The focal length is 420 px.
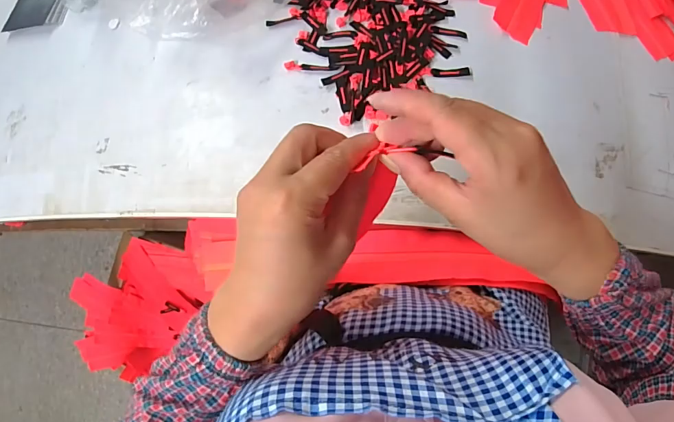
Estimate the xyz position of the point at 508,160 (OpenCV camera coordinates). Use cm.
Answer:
(8.0, -2.6, 18.9)

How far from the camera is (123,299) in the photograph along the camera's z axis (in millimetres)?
994

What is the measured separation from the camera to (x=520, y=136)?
19.2cm

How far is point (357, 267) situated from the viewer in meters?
0.494

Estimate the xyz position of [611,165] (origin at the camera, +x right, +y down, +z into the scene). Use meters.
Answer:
(0.353, -0.077, 0.467)

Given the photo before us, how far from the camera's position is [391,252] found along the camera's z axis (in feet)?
1.591

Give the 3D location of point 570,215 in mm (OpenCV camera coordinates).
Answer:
(128, -2, 209)

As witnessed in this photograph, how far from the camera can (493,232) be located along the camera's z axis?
0.215 meters

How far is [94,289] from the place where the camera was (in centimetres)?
95.2

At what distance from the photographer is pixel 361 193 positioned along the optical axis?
25.7 centimetres

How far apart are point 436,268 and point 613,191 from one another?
0.261 metres

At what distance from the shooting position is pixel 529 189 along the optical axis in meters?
0.193

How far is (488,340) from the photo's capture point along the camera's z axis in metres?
0.358
